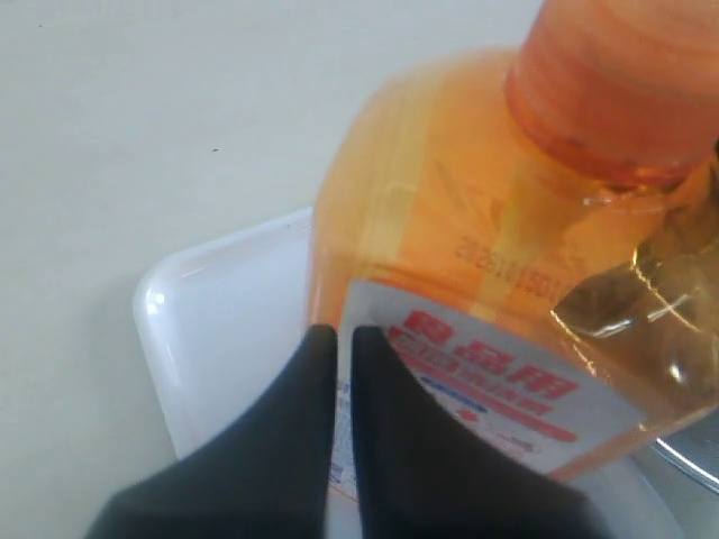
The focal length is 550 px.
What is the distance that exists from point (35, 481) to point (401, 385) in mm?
243

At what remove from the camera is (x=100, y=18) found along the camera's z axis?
470 mm

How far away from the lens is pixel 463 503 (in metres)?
0.062

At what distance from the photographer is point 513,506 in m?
0.062

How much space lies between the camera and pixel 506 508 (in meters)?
0.061

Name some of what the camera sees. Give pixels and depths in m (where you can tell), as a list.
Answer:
- bottle [449,224]
- tray [224,303]: 0.320 m

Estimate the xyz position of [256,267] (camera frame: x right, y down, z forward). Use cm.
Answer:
(-6.1, 1.4, 33.6)

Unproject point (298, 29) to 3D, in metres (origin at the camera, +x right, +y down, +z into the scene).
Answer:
(-0.051, -0.186, 0.482)

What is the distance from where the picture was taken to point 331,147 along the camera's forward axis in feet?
1.322

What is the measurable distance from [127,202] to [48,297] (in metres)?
0.076

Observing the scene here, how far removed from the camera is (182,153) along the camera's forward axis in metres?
0.389

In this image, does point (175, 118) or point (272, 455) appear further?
point (175, 118)

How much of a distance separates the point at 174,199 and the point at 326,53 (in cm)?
19.0

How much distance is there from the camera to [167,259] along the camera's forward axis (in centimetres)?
33.4

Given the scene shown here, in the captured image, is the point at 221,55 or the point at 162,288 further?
the point at 221,55

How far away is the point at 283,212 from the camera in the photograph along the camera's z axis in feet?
1.196

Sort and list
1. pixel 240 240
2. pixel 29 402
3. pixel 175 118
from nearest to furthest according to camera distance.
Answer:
pixel 29 402 → pixel 240 240 → pixel 175 118

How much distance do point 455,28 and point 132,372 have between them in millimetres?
391
